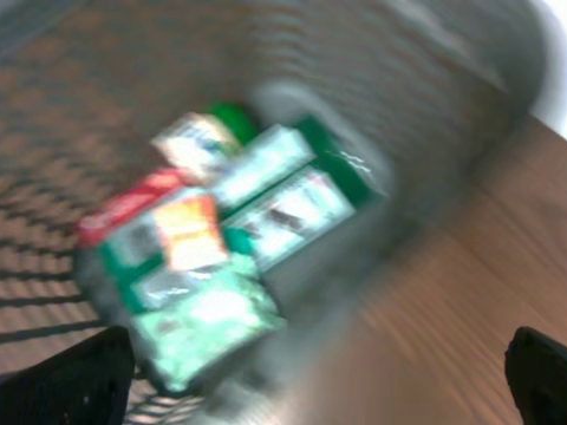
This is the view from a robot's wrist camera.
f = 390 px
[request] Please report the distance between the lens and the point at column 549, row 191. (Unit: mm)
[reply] Somewhere near 460 millimetres.
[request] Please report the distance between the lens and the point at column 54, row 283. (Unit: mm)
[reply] Somewhere near 415 millimetres.
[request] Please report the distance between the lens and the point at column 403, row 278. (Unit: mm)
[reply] Somewhere near 453 millimetres.
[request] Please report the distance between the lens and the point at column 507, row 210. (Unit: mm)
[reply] Somewhere near 460 millimetres.
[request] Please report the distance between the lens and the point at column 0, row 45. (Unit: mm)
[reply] Somewhere near 269 millimetres.
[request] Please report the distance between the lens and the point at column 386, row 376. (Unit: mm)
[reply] Somewhere near 426 millimetres.
